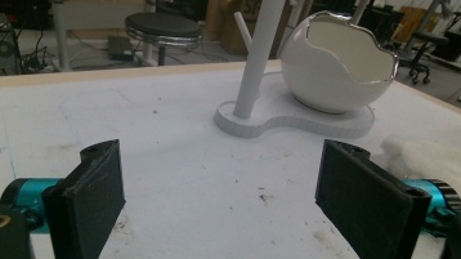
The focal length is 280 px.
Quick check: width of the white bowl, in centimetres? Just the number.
12.6
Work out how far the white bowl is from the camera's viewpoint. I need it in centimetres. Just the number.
30.3
